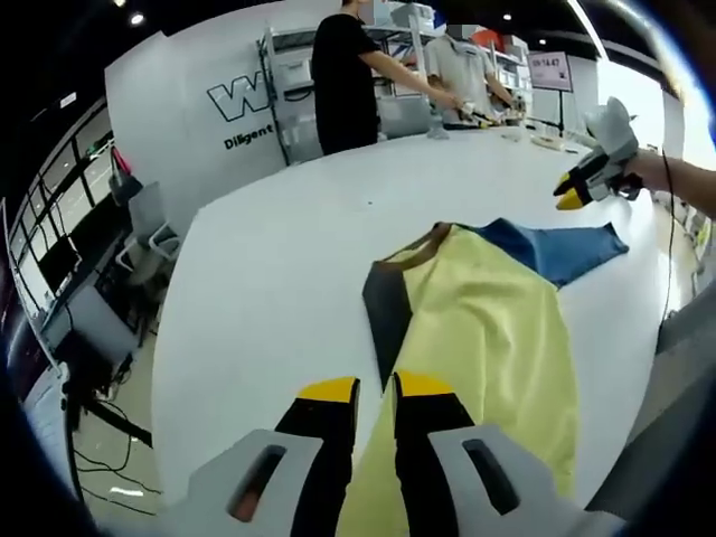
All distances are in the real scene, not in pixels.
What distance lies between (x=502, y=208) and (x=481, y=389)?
370 millimetres

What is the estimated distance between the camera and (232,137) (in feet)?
6.232

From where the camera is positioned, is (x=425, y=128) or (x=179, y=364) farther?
(x=425, y=128)

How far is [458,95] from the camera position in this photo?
1.081 meters

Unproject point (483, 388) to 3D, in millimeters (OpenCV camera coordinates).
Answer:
(106, 107, 171)

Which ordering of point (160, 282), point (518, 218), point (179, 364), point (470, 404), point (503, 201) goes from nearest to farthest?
point (470, 404)
point (179, 364)
point (518, 218)
point (503, 201)
point (160, 282)

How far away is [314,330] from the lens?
265 mm

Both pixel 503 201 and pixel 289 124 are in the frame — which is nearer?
pixel 503 201

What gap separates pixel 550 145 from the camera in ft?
2.670

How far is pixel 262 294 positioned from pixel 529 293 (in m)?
0.364

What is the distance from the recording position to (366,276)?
0.320 meters

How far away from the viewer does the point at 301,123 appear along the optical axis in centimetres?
167.6

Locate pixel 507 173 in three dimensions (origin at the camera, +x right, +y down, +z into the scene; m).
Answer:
(0.410, -0.269, 0.551)

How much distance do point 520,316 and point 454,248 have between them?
0.136 metres

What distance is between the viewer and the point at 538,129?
4.217 feet

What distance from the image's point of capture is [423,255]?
1.036 feet

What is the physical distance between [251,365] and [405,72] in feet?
3.675

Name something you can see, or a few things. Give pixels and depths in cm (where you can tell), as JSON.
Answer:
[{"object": "sign", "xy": [548, 71]}, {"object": "white wall panel", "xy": [201, 112], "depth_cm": 157.0}]
